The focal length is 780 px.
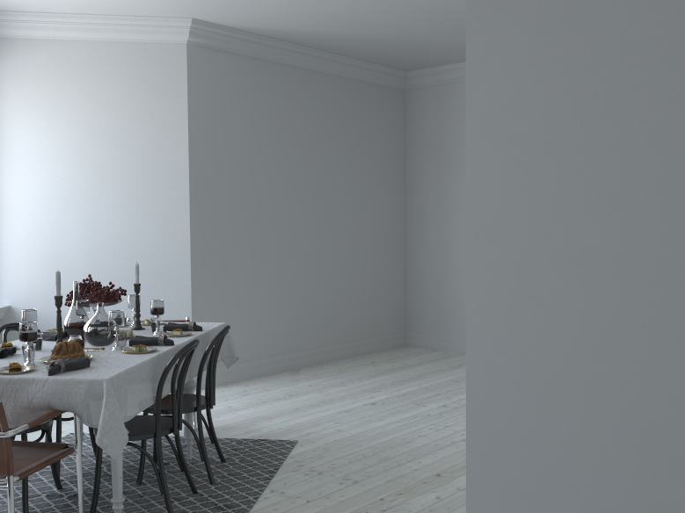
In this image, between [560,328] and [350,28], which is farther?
[350,28]

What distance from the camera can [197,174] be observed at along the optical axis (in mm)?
7115

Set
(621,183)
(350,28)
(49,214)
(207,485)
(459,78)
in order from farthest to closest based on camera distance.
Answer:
1. (459,78)
2. (350,28)
3. (49,214)
4. (207,485)
5. (621,183)

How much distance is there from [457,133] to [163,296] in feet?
13.4

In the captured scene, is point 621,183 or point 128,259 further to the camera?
point 128,259

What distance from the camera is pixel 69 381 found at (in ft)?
11.1

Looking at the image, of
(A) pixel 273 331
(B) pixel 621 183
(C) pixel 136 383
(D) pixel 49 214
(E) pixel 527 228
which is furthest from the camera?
(A) pixel 273 331

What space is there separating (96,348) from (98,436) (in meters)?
0.93

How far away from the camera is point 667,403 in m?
1.36

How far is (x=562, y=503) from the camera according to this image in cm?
149

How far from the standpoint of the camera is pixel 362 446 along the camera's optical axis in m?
5.29

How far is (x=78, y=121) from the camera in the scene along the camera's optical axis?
682 centimetres

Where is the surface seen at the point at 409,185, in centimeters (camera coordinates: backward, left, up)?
(-961, -82, 87)

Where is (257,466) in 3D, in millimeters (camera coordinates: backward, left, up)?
(-4848, 534, -1313)

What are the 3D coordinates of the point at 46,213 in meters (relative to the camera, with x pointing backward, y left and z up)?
(-6.78, 2.61, 0.38)

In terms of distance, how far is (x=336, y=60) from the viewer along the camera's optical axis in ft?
27.7

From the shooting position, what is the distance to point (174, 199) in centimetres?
702

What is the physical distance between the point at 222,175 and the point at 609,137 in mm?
6185

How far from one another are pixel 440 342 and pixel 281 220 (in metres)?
2.68

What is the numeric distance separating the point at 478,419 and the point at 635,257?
0.46 metres

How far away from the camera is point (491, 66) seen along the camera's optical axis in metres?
1.55

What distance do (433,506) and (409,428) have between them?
1612 mm

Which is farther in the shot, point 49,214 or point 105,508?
point 49,214
